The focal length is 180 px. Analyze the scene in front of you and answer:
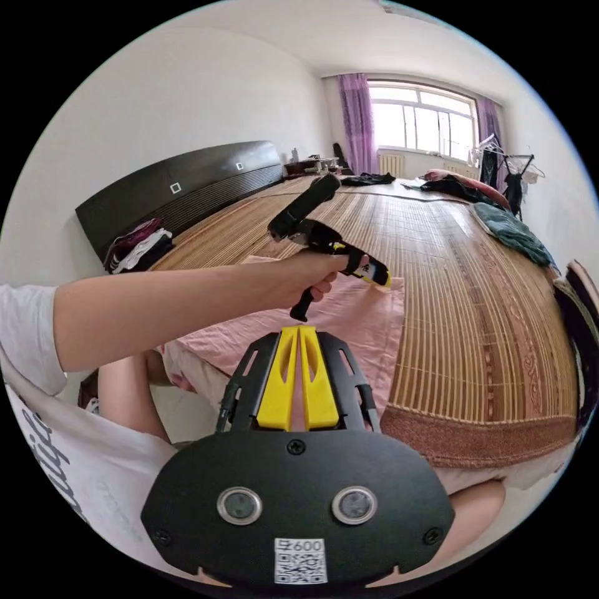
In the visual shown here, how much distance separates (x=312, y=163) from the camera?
2.39 meters

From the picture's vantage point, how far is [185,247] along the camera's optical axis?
956 millimetres

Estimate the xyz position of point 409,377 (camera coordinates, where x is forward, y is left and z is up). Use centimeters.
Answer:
(27.1, -20.9, -13.1)

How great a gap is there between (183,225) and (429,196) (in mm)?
2191

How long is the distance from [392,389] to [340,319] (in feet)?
0.59

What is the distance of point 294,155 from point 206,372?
355.2 cm

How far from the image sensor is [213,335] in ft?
1.33

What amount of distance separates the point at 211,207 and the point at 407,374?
215.3 centimetres

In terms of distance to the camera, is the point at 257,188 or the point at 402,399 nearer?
the point at 402,399

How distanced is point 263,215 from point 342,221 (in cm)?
54.0

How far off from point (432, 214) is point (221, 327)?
45.59 inches

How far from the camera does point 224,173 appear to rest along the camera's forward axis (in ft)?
5.34

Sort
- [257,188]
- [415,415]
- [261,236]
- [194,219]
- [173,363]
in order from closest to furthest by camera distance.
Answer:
[415,415] < [173,363] < [261,236] < [194,219] < [257,188]

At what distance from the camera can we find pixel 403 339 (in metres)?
0.33

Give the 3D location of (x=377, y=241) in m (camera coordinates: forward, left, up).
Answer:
(0.611, -0.314, 0.252)

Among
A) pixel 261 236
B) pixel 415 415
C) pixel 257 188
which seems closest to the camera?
pixel 415 415

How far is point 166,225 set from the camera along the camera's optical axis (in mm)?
1289

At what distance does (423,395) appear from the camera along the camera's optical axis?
9.46 inches

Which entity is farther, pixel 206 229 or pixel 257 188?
pixel 257 188

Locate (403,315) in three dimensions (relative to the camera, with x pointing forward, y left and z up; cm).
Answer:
(34.9, -23.9, -1.9)

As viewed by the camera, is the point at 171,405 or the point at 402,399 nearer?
the point at 402,399

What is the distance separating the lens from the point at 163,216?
4.041ft

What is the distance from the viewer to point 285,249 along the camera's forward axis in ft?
2.19
